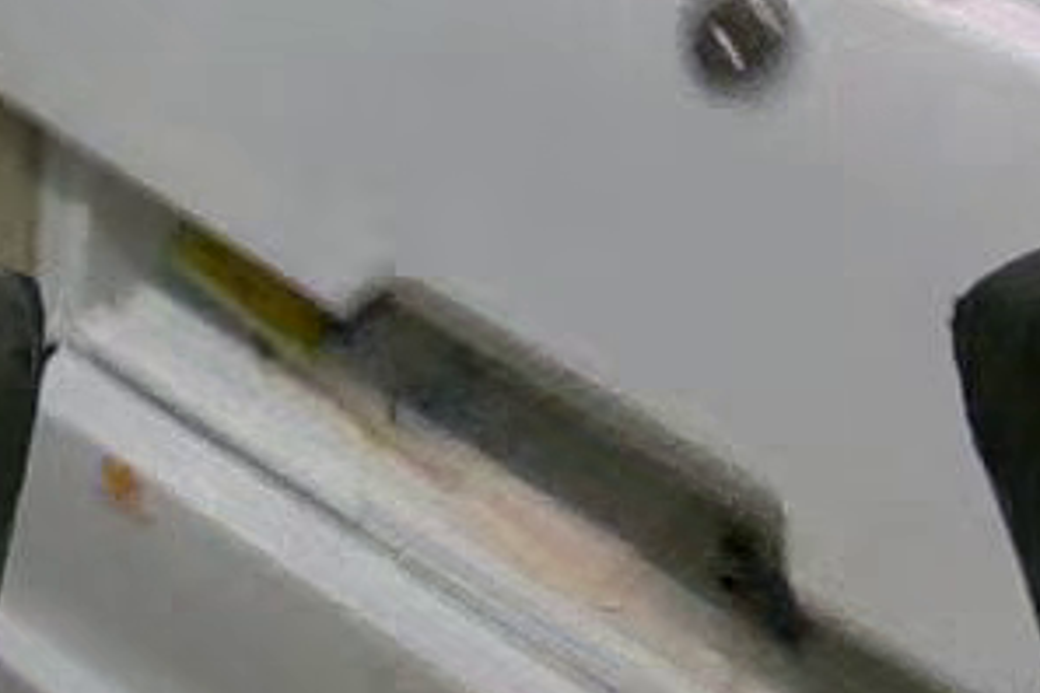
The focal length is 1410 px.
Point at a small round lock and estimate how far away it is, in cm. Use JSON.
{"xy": [740, 19], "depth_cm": 26.0}
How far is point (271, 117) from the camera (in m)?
0.334
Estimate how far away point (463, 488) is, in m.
0.481
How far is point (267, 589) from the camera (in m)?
0.487
